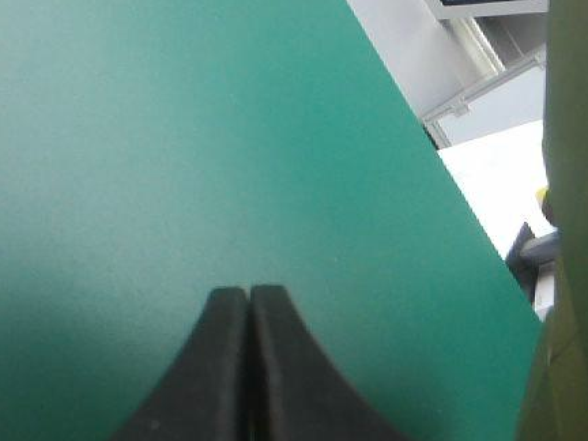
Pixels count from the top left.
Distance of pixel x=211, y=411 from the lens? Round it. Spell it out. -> Eight centimetres.
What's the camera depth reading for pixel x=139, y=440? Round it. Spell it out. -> Seven centimetres.
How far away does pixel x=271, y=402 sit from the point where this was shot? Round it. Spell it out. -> Eight centimetres.
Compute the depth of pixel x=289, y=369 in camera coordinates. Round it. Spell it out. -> Nine centimetres.
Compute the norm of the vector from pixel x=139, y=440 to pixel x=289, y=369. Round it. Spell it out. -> Two centimetres.
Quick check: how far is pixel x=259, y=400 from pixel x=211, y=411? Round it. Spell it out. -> Two centimetres.
